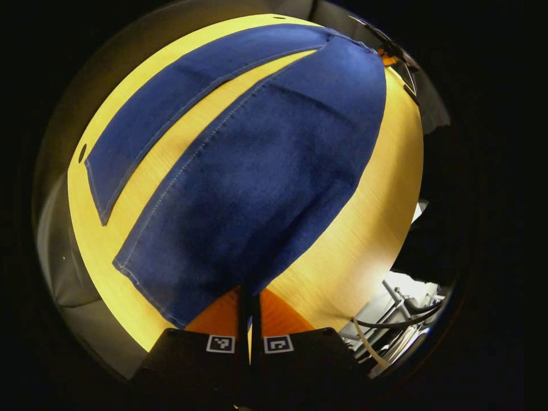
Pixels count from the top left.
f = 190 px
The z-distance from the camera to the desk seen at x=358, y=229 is 15.5 centimeters.
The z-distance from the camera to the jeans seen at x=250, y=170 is 16.0 centimeters.
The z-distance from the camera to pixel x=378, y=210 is 15.6 centimeters.
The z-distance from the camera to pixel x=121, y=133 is 18.1 centimeters.
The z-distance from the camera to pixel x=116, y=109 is 20.1 centimeters.
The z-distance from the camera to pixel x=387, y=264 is 15.1 centimeters.
